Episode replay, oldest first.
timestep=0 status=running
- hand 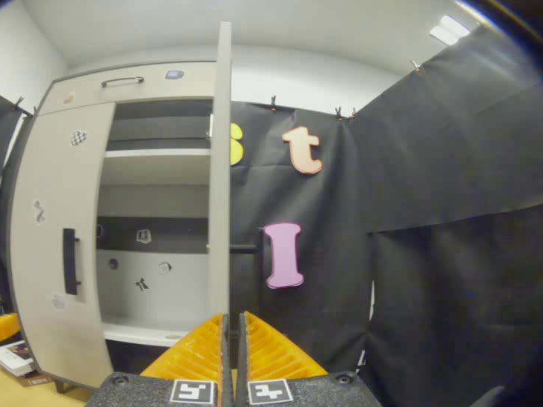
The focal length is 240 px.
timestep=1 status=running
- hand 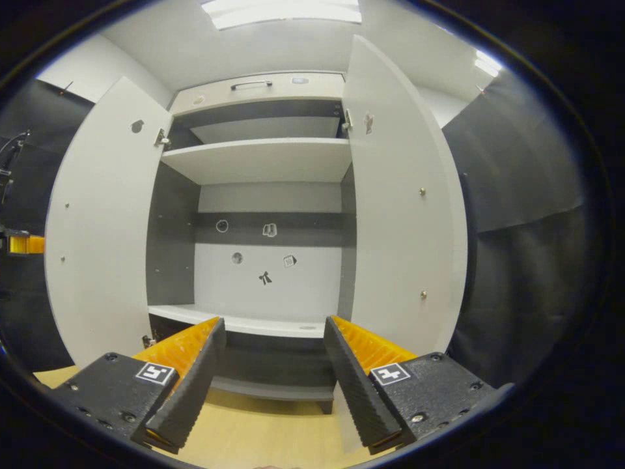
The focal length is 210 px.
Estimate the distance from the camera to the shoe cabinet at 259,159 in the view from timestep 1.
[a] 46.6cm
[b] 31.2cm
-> [a]
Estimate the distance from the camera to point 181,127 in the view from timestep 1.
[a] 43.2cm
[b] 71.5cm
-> [a]
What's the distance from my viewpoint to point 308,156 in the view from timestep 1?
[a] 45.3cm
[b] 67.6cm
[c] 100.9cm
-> [a]
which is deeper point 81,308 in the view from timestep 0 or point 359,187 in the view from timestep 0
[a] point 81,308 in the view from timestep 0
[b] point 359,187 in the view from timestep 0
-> [b]
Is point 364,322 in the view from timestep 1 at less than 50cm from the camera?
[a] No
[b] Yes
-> [b]
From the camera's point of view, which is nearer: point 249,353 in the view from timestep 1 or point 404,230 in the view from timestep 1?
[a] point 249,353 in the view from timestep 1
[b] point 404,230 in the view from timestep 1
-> [b]
